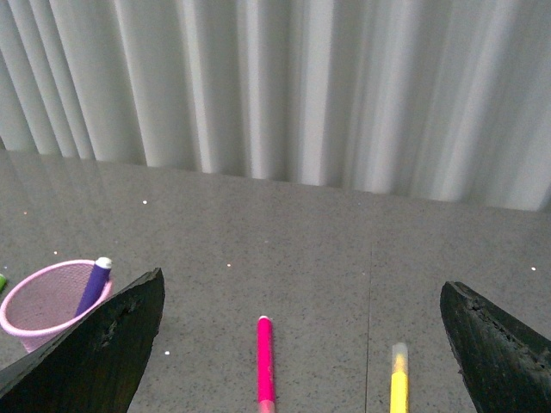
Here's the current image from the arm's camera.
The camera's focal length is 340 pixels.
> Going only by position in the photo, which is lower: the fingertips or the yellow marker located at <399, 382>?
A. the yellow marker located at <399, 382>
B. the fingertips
A
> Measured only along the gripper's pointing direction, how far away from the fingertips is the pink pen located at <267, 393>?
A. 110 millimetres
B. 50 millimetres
A
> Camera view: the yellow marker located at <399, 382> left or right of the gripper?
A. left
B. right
B
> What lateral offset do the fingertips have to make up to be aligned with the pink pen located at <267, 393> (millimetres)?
16 millimetres left.
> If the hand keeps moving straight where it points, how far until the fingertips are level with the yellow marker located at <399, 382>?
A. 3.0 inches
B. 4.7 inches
B
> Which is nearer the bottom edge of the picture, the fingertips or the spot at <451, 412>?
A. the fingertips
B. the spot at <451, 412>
B
